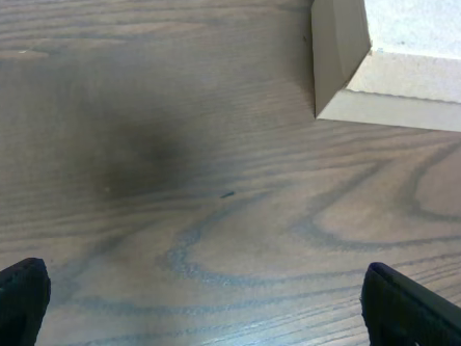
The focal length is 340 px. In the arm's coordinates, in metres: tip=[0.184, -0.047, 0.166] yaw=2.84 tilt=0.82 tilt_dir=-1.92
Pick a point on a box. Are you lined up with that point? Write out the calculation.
Box: pixel (423, 33)
Going straight down, the gripper lands at: (189, 284)
Error right in the picture ≈ 0.148 m
Error up in the picture ≈ 0.155 m
Picture right, in the arm's axes = (cos(yaw), sin(yaw)) = (cos(2.84), sin(2.84)) = (-0.955, 0.297)
Picture up, in the arm's axes = (-sin(yaw), cos(yaw)) = (-0.297, -0.955)
Move = error right × picture right + error up × picture up = 0.148 × (-0.955, 0.297) + 0.155 × (-0.297, -0.955) = (-0.187, -0.104) m
New position = tip + move = (0.184, -0.047) + (-0.187, -0.104) = (-0.003, -0.151) m
Length of the move = √((-0.187)² + (-0.104)²) = 0.214 m
Lined up (within 0.02 m)? 0.214 ≥ 0.02, so no
